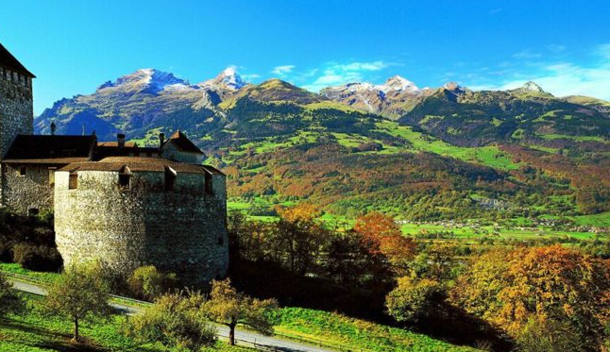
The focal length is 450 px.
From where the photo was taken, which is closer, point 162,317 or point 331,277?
point 162,317

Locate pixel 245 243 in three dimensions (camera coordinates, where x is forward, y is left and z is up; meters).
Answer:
(53.74, 7.43, -8.16)

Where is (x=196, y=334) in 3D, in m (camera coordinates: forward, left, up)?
(22.36, 5.59, -8.15)

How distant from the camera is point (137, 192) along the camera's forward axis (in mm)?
36936

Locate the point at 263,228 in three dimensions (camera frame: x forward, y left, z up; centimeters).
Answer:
(5622, 538, -671)

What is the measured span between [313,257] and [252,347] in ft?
76.7

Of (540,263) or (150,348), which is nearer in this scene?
(150,348)

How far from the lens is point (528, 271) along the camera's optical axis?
146 feet

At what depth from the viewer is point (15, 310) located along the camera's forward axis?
20879 mm

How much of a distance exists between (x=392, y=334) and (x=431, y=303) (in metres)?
5.83

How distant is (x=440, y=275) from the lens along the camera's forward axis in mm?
54573

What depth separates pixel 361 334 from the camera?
3939 centimetres

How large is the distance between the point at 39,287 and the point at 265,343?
18135 millimetres

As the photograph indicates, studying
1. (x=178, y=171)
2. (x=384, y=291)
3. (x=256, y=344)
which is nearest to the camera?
(x=256, y=344)

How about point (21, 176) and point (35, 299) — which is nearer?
point (35, 299)

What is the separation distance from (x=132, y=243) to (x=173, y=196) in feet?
17.2

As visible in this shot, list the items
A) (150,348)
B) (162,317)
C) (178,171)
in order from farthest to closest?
(178,171) → (150,348) → (162,317)

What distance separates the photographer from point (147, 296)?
34919 millimetres

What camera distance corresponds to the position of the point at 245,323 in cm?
3033

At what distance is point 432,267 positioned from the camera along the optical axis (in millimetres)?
54377

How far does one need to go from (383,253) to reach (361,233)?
13.7 feet

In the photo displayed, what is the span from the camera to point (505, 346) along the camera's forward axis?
44.9 meters

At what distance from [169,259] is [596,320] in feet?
124
